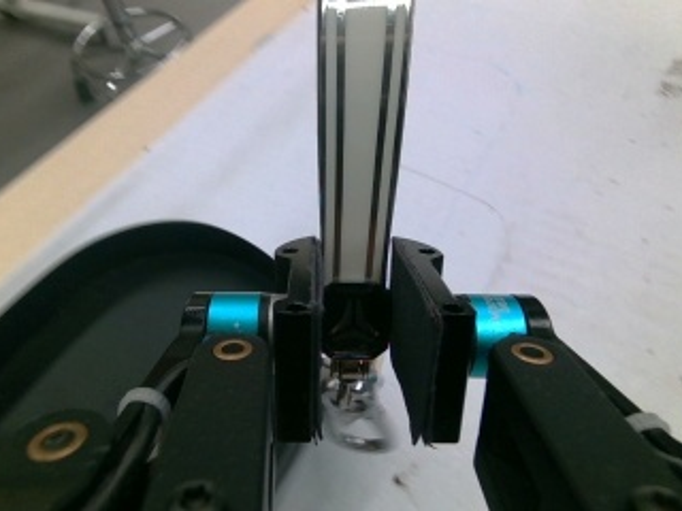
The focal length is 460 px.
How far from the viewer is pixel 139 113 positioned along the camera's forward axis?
362mm

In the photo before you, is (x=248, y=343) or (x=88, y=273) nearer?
(x=248, y=343)

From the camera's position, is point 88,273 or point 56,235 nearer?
point 88,273

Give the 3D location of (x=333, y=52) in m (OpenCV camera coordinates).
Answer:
(-0.001, -0.036, 0.082)

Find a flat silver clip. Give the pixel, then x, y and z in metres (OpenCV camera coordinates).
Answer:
(365, 137), at (0.004, -0.021, 0.084)

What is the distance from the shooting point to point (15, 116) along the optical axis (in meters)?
1.354

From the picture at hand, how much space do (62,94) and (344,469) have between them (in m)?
1.616

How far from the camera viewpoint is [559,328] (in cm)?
24.3

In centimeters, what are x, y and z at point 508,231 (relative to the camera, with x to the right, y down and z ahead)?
(9.7, -1.4, 27.7)

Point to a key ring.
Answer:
[352,409]

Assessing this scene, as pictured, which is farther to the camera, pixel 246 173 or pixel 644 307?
pixel 246 173

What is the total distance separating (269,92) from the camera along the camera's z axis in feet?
1.135

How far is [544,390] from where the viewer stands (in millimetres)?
57

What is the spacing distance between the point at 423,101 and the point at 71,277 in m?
0.259

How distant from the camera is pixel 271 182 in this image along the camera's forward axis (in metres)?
0.298

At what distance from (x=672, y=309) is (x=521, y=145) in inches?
5.15

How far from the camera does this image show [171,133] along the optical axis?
12.71 inches

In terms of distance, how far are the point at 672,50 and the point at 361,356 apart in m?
0.411

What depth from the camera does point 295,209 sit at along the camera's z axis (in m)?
0.285
